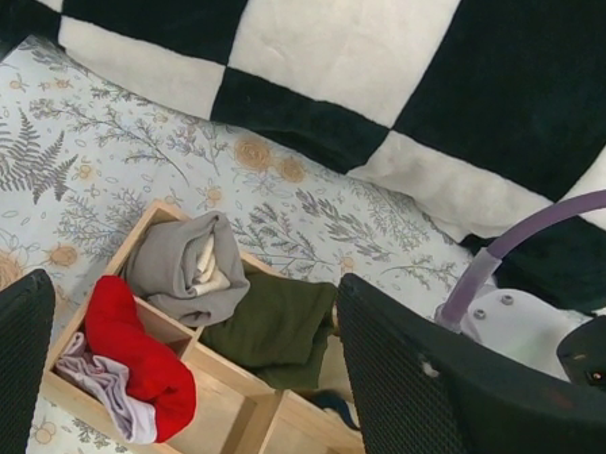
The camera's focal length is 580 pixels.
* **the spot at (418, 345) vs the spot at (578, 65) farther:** the spot at (578, 65)
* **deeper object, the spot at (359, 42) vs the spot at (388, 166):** the spot at (388, 166)
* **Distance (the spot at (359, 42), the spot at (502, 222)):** 8.1 inches
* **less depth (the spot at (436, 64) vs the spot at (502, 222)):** the spot at (436, 64)
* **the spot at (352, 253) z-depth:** 22.0 inches
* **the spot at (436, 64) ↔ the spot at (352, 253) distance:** 7.3 inches
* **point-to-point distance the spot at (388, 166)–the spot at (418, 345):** 17.1 inches
